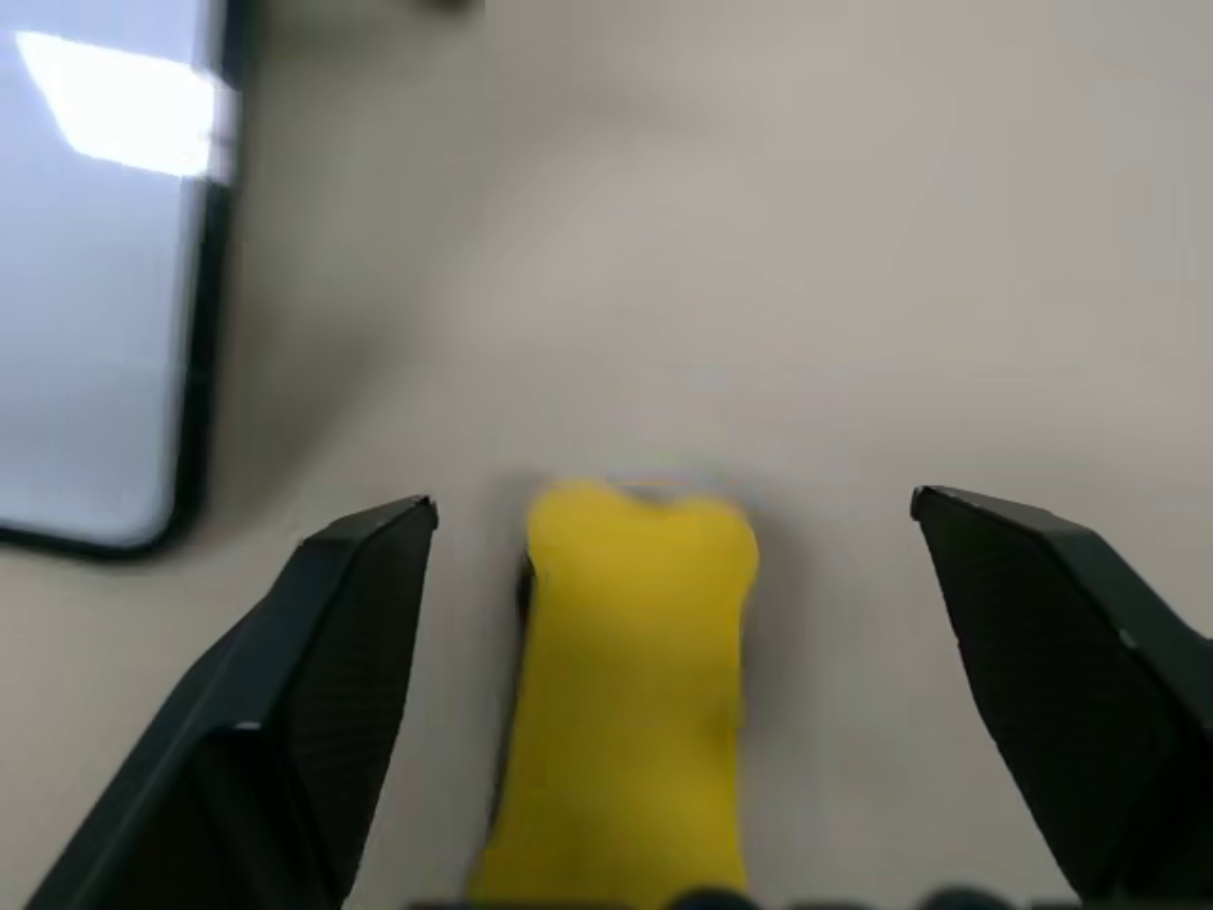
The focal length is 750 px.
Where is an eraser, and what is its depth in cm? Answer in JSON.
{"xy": [626, 685], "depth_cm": 11.1}
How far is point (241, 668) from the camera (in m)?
0.063
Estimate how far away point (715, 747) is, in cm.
11.2
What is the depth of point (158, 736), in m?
0.059
